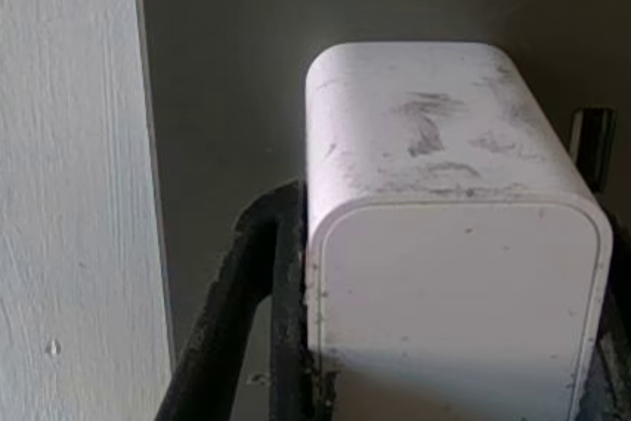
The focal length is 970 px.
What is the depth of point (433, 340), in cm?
9.9
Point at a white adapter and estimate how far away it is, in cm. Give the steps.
Pixel: (460, 237)
Endpoints: (309, 327), (596, 327)
Apparent size = 596 − 309 = 287 px
Actual size ≈ 2.9 cm
Depth = focal length × actual size ÷ apparent size = 970 × 2.9 ÷ 287 = 9.8 cm
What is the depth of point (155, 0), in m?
0.126
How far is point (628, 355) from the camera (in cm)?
9.7
